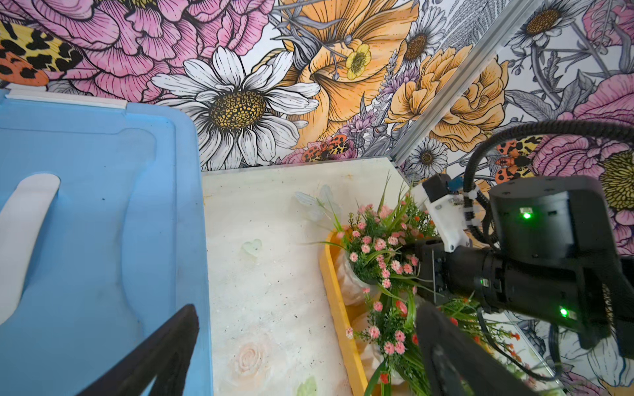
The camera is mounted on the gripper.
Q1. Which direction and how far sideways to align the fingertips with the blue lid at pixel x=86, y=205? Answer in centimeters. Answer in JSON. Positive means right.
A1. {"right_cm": -19.1}

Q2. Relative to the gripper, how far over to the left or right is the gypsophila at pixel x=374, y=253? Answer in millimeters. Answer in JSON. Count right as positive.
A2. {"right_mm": 89}

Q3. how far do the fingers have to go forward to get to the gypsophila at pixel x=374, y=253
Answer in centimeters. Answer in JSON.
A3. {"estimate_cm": 17.8}

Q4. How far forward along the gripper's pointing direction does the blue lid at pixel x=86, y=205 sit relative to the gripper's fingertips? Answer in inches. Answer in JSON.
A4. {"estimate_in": 4.0}

